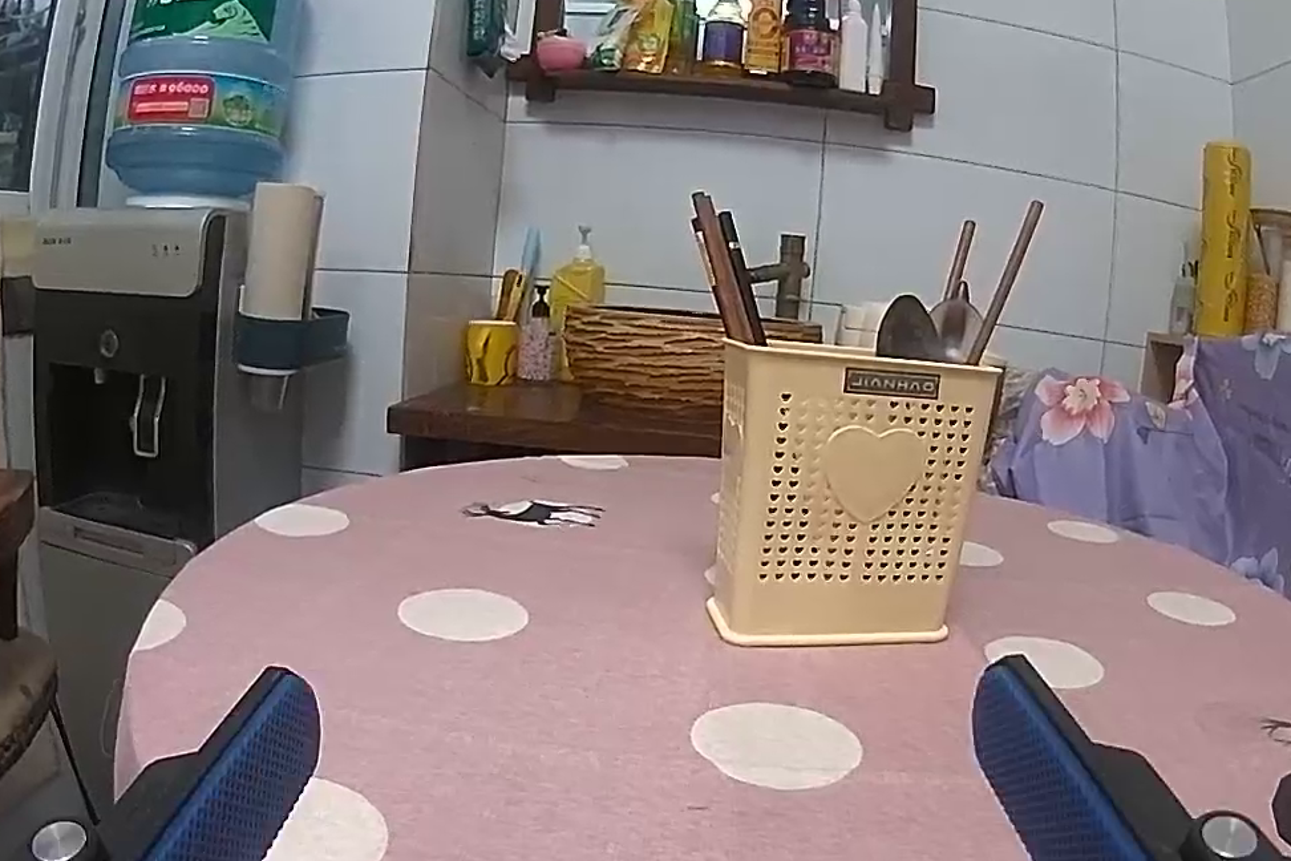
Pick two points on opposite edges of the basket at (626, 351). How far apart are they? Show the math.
Actual span: about 12.7 cm
Edges: (639, 402), (646, 308)
Span in the image = sqrt((646 - 639)^2 + (402 - 308)^2) = 94 px
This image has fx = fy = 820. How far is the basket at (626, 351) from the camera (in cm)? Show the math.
Distance = focal length * actual span / span in the image = 820 * 12.7 / 94 = 110.8 cm
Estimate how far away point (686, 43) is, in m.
1.320
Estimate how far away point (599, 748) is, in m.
0.308
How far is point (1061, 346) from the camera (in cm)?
141.3
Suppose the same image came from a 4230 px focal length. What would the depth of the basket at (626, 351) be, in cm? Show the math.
Distance = focal length * actual span / span in the image = 4230 * 12.7 / 94 = 571.5 cm
